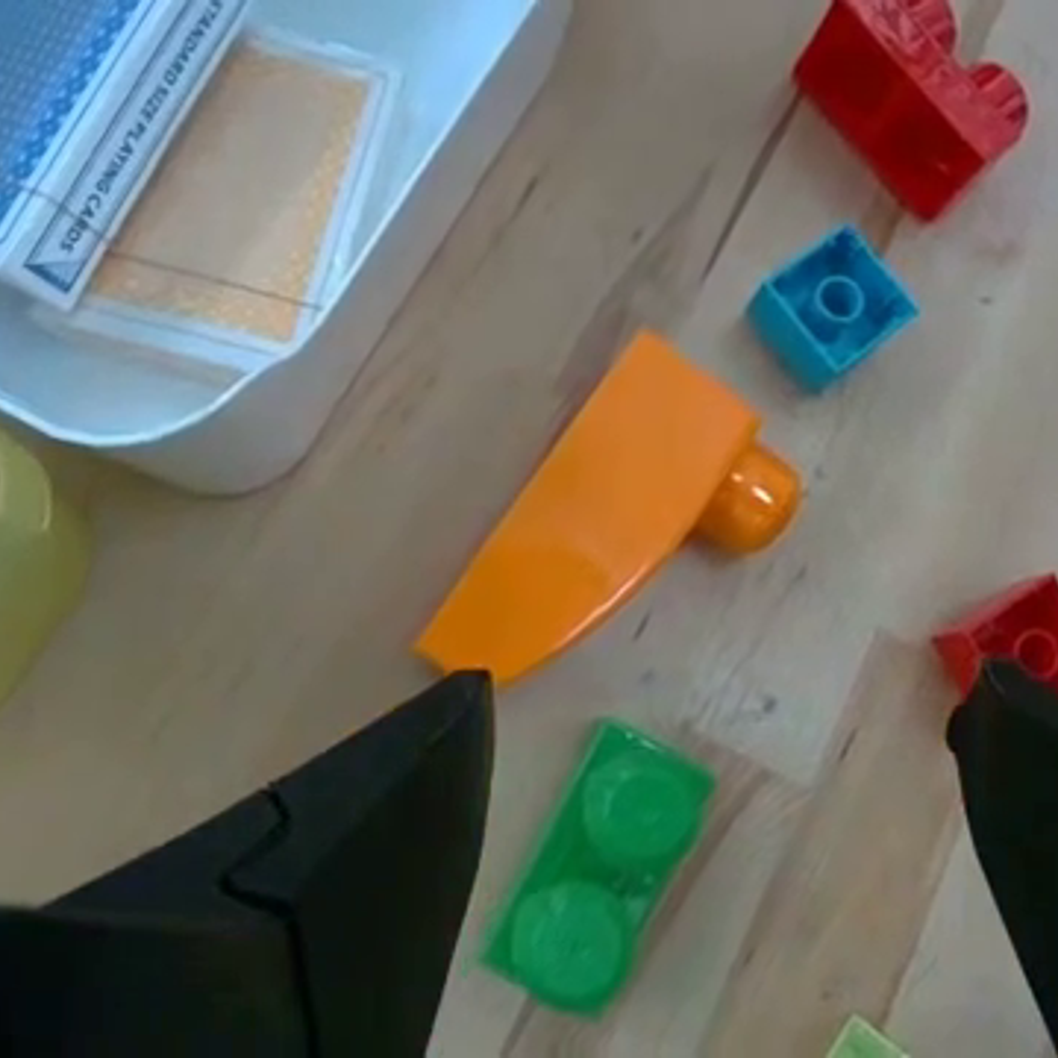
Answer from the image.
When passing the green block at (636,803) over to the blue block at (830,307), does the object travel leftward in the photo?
No
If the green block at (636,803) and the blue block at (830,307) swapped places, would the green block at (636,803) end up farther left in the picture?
No
